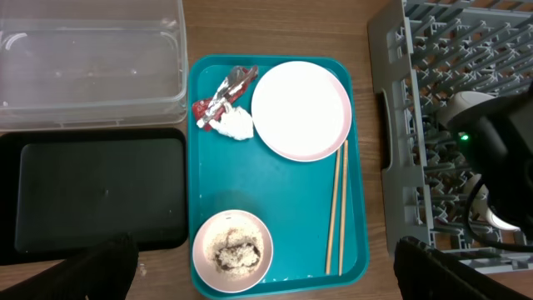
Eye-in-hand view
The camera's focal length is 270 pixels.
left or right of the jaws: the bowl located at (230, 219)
left
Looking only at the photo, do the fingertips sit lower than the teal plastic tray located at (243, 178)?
yes
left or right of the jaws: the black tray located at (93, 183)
left
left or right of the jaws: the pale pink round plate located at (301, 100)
right
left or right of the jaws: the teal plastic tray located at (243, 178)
left
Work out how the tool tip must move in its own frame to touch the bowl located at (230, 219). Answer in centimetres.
left 5.9, then down 21.6, then forward 26.9
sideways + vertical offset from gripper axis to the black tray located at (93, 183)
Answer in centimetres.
left 27.9, then down 16.5
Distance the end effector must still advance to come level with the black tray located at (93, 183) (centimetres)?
29.2
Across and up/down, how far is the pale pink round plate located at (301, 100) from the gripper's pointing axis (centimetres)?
right 6.2, then down 6.5
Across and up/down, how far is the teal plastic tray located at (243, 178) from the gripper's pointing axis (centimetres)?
left 4.1, then down 17.8
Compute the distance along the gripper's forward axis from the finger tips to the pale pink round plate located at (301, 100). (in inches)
16.7
